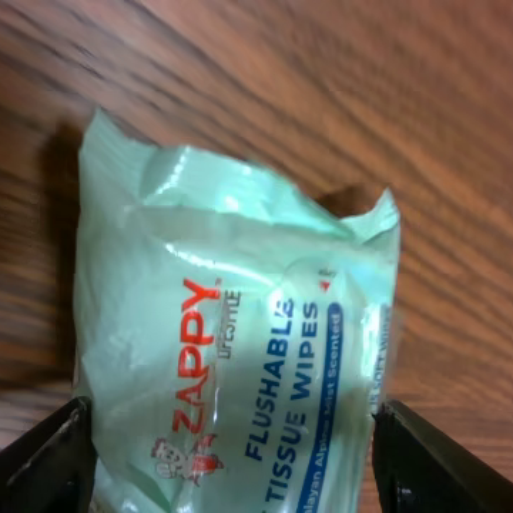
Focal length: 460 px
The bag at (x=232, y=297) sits 3.0 cm from the gripper's fingertips.
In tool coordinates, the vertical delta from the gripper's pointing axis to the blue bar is 0.5 cm down.
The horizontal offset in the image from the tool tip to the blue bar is 1.5 cm right.
